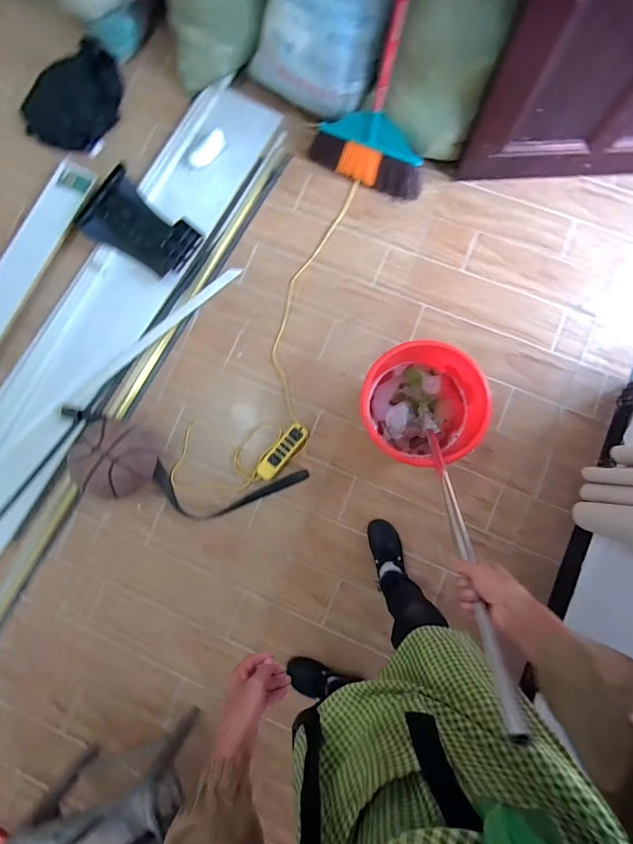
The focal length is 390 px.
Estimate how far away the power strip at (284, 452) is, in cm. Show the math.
Endpoints: (305, 427), (257, 479)
True size ≈ 22.0 cm
Size in the image = √((305 - 257)² + (479 - 427)²) = 71 px
Depth = focal length × true size / size in the image = 390 × 22.0 / 71 = 120.8 cm
